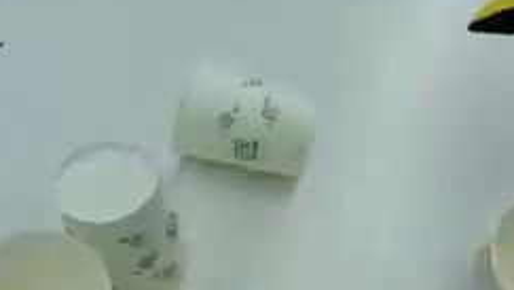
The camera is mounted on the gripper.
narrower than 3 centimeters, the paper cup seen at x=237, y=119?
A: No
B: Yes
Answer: A: No
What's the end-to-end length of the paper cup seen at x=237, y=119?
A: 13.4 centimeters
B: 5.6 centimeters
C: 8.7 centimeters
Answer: C: 8.7 centimeters
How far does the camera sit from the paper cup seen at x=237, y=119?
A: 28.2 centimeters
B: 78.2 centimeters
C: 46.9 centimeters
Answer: A: 28.2 centimeters
